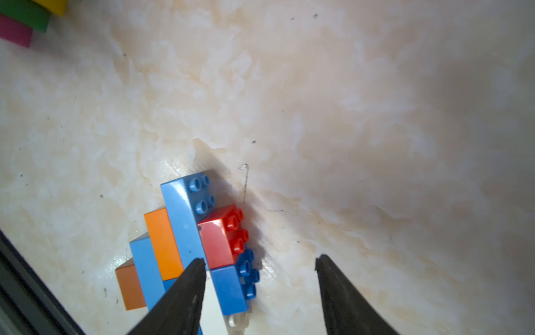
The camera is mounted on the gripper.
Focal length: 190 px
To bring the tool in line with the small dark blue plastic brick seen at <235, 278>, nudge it left.
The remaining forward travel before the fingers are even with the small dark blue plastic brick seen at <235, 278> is 21 mm.
